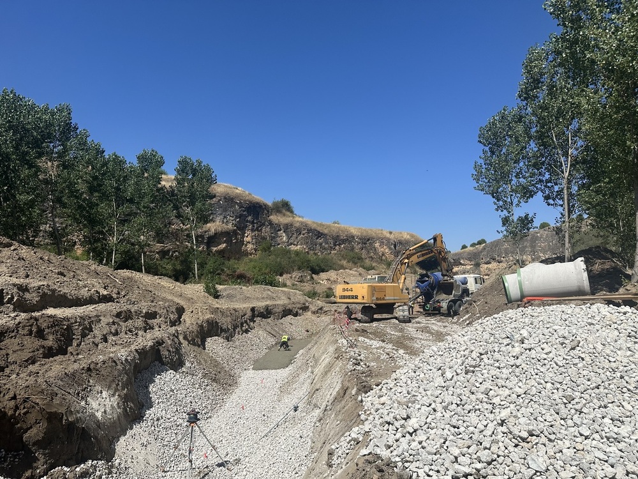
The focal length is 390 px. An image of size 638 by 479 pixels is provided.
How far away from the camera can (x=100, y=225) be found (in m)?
30.2

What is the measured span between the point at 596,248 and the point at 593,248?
33 centimetres

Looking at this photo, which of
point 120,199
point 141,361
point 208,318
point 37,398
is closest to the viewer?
point 37,398

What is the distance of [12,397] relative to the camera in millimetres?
7762

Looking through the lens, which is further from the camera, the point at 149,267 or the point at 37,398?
the point at 149,267

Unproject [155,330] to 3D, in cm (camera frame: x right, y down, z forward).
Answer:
(-668, 373, 1586)

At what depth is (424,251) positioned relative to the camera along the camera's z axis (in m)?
22.7

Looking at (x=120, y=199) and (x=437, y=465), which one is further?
(x=120, y=199)

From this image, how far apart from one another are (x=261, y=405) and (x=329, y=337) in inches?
171

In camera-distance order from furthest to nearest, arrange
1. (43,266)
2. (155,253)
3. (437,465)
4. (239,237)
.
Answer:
(239,237), (155,253), (43,266), (437,465)

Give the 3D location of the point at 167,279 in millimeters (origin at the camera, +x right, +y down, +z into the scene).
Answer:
(-11365, 2991, 29016)

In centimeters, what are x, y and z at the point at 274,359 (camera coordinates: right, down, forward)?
(-243, 646, 2088)

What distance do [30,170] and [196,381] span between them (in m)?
21.8

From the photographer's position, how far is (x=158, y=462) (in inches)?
387

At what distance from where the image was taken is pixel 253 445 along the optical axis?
35.7 ft

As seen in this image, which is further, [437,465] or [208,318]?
[208,318]

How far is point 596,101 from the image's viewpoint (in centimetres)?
1653

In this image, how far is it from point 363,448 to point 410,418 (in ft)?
3.02

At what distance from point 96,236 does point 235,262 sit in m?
17.8

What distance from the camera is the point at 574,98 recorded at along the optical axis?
18.9 metres

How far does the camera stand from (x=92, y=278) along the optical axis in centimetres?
1770

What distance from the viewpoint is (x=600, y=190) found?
21.4 metres

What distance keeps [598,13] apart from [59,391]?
24177mm
